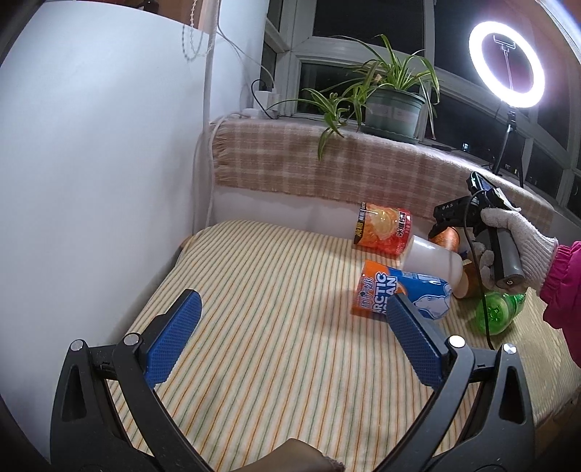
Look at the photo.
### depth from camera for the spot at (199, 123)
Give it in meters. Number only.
0.374

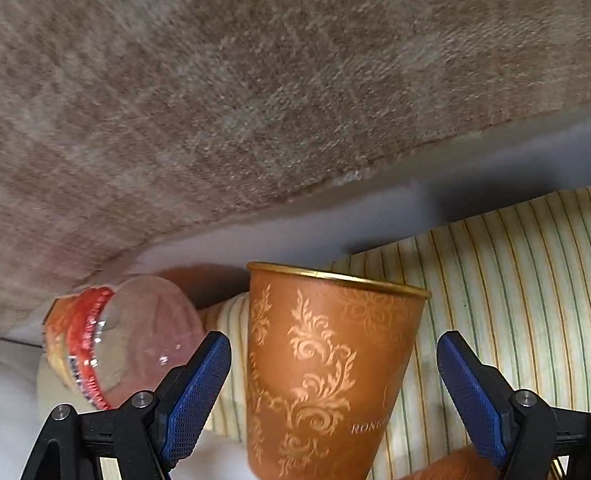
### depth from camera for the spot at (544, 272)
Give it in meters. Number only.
0.112

